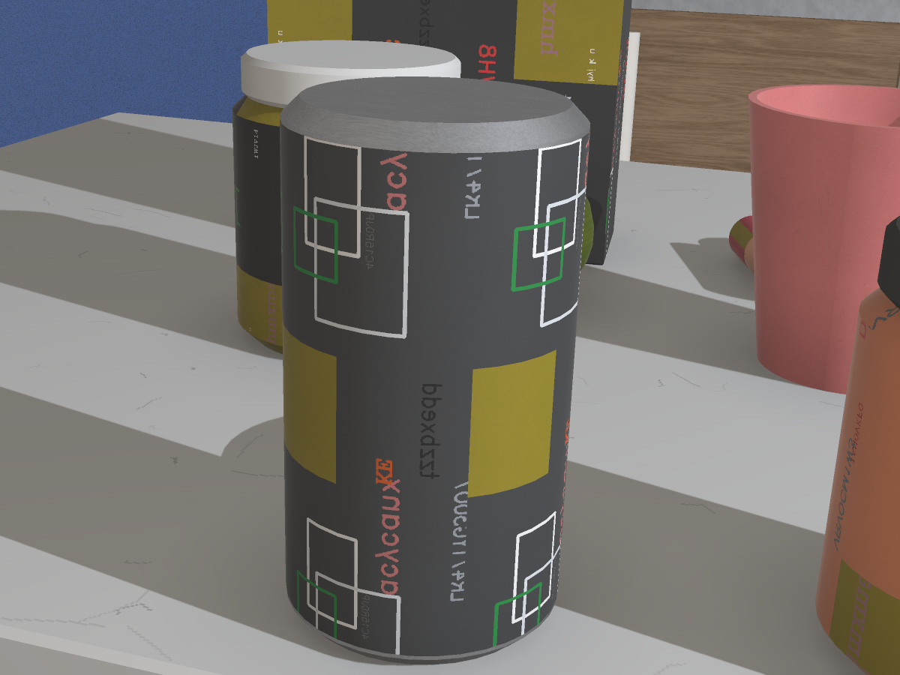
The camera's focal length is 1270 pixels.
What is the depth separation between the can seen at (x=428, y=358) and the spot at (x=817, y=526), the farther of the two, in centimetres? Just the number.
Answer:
9.8
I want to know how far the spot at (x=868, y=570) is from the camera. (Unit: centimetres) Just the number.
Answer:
27.4
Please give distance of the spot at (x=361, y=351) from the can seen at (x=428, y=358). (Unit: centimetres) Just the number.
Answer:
1.4
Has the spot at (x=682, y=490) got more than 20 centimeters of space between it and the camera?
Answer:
yep
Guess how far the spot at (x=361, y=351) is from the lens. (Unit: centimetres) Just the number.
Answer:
25.9
